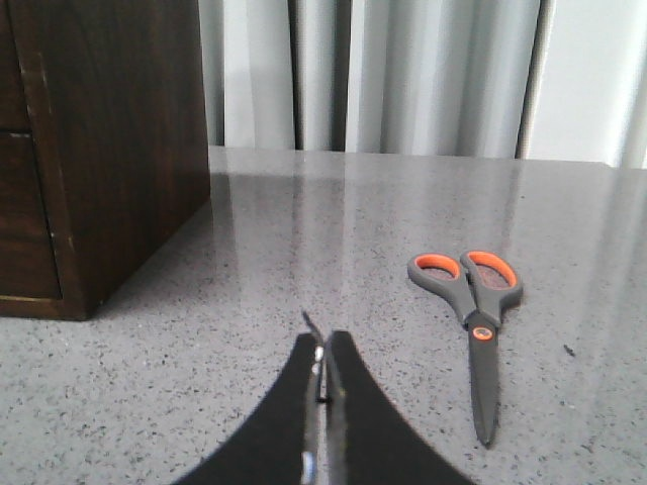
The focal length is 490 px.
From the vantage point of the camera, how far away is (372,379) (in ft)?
0.302

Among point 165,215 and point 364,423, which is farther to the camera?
point 165,215

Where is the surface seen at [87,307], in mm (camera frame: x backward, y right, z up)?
(-305, -146, -46)

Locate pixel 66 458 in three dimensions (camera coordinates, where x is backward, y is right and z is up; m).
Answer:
(-0.211, -0.110, -0.096)

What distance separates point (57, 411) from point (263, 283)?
15.4cm

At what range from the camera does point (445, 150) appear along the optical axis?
2.458ft

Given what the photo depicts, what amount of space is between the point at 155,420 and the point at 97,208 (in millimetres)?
141

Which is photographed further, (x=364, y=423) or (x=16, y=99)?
(x=16, y=99)

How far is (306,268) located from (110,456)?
19.8 centimetres

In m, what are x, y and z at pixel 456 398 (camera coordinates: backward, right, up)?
(-0.248, 0.064, -0.083)

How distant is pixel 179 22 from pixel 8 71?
0.197 meters

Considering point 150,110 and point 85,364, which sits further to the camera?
point 150,110

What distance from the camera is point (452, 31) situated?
2.191ft

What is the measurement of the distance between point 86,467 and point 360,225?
0.312 meters

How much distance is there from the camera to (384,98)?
0.727 m

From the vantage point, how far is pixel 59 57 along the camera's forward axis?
0.856 ft

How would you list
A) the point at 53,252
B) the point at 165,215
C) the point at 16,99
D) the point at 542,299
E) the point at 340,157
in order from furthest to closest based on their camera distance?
1. the point at 340,157
2. the point at 165,215
3. the point at 542,299
4. the point at 53,252
5. the point at 16,99

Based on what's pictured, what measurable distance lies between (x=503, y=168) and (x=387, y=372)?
18.98 inches

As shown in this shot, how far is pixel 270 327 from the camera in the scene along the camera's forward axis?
0.305 metres

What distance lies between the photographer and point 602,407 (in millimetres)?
244

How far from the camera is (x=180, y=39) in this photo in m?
0.422

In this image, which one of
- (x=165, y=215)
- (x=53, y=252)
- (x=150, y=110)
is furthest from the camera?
(x=165, y=215)

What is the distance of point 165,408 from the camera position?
9.40 inches
